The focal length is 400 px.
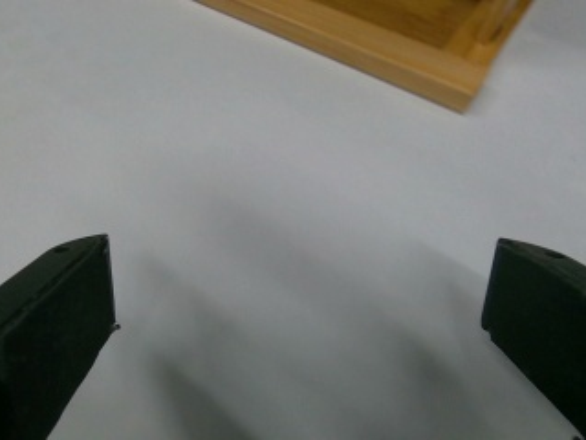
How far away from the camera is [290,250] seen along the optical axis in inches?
5.08

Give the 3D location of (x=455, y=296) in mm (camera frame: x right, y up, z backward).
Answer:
(48, -23, -124)

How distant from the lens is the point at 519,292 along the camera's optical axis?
0.278 ft

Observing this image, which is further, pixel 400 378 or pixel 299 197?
pixel 299 197

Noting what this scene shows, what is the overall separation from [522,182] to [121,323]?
0.468 ft

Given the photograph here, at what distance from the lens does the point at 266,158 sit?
148mm

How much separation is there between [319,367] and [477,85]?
0.12 meters

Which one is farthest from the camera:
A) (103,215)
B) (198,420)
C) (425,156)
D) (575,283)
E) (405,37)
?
(405,37)

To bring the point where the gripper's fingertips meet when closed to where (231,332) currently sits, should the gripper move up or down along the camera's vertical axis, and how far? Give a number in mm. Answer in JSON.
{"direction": "down", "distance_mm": 26}

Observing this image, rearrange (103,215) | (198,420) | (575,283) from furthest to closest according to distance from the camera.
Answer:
(103,215) > (198,420) > (575,283)

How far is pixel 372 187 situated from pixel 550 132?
7.7cm

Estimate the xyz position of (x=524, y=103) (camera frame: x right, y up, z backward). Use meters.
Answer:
(0.094, 0.047, -0.170)

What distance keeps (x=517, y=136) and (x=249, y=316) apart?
0.12 meters

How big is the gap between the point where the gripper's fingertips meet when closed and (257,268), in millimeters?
18

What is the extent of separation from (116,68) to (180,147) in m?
0.06

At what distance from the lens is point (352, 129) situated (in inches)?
6.21

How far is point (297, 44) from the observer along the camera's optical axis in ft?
0.60

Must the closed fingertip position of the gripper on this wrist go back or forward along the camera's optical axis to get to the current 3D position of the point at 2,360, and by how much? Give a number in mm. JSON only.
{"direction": "back", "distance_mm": 62}

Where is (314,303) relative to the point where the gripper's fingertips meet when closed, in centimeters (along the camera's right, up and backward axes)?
(0.7, -1.8, -0.8)

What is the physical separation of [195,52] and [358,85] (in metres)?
0.07

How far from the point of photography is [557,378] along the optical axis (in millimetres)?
77

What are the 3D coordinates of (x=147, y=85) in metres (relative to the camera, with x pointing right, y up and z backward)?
(-0.063, 0.058, -0.165)

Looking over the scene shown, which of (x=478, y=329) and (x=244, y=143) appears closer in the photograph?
(x=478, y=329)

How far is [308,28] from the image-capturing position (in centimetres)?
17.8

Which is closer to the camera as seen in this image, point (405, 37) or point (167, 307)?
point (167, 307)

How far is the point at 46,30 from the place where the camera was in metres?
0.18

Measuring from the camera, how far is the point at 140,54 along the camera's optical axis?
0.18 meters
